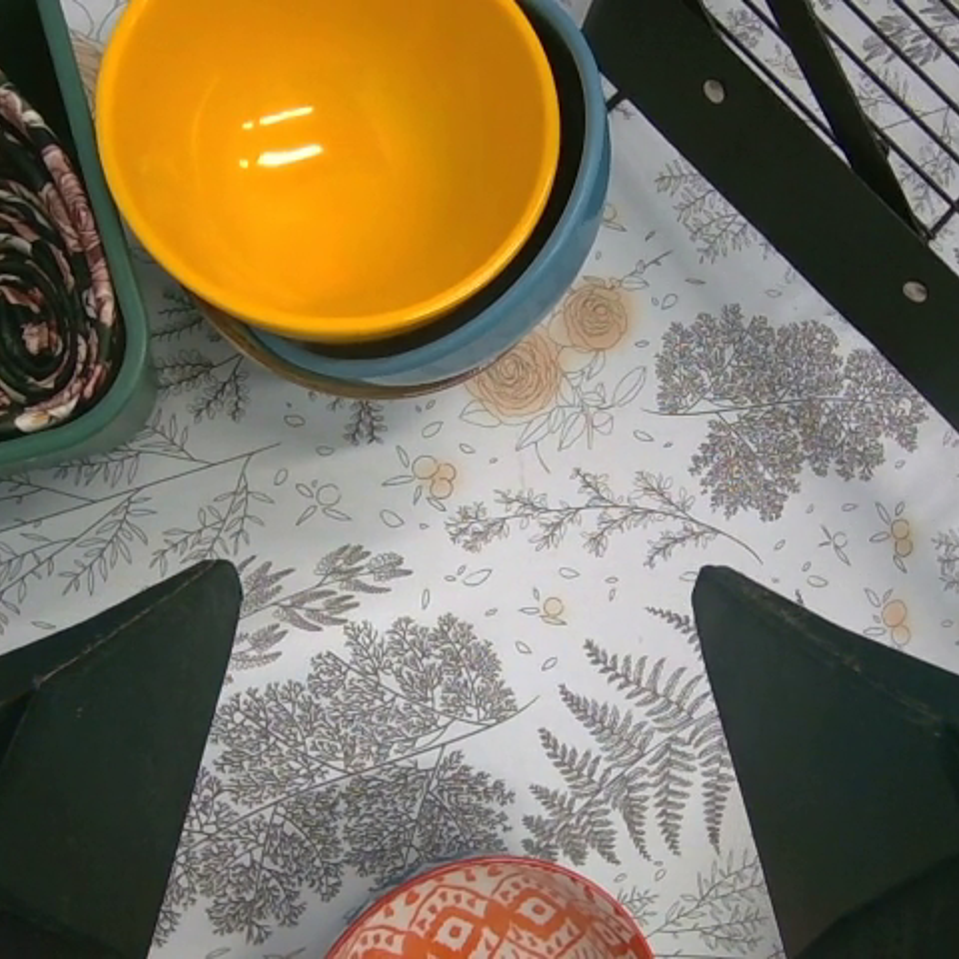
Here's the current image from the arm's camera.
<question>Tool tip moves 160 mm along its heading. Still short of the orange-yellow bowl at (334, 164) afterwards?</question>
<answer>No.</answer>
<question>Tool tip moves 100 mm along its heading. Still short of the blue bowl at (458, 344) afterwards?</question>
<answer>No.</answer>
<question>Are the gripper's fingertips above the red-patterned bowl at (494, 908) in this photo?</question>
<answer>Yes.</answer>
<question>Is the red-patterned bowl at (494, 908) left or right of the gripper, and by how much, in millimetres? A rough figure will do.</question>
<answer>9 mm right.</answer>
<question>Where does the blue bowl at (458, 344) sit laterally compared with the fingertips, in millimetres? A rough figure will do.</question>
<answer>2 mm left.</answer>
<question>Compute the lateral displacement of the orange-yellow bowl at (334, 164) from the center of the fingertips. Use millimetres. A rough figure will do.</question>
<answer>37 mm left.</answer>
